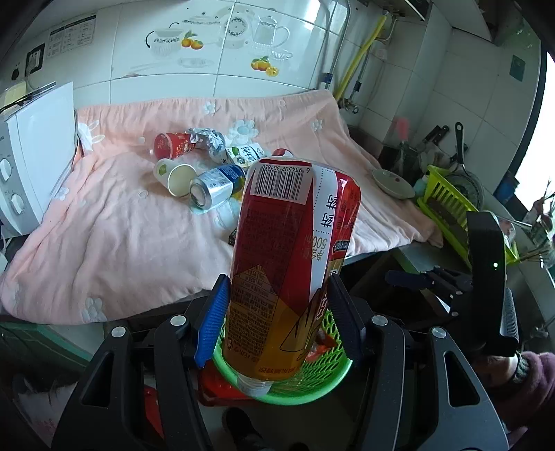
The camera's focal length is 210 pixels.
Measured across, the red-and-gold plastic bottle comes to 5.0 cm.
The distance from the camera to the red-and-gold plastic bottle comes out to 9.9 cm.
